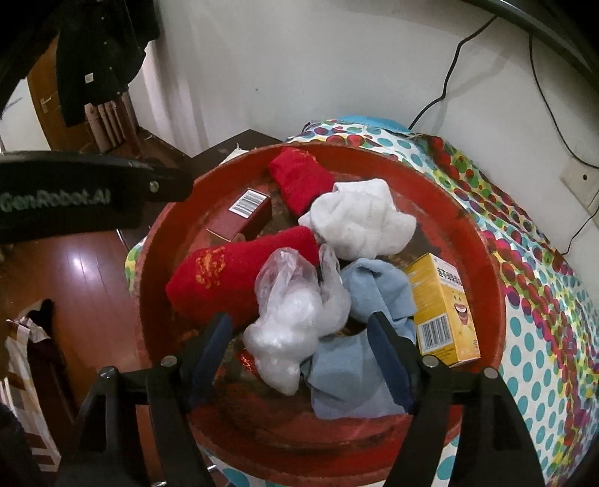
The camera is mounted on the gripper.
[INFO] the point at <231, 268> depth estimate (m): 0.140
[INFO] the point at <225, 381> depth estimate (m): 0.144
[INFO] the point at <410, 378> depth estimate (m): 0.063
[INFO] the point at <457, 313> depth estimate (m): 0.133
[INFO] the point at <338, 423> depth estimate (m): 0.129
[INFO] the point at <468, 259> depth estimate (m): 0.196
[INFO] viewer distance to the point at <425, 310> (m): 0.144
